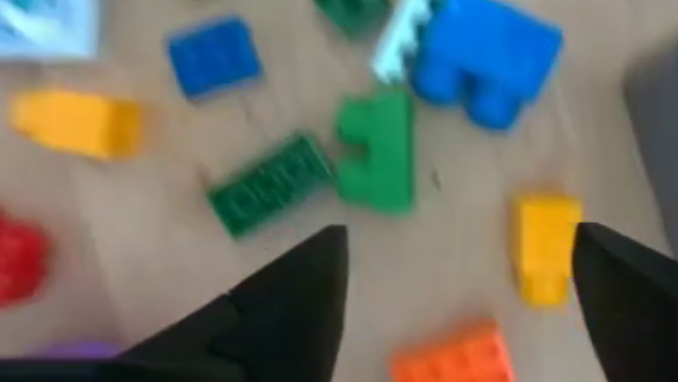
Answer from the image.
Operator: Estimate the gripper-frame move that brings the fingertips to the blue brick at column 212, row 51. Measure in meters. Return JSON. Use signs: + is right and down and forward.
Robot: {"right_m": -0.113, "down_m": -0.003, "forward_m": 0.192}
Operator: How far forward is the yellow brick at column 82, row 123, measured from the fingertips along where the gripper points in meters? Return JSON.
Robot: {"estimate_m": 0.167}
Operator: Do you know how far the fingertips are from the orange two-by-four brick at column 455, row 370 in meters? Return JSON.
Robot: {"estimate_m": 0.203}
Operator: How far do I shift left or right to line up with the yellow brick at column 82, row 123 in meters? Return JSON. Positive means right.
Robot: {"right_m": -0.176}
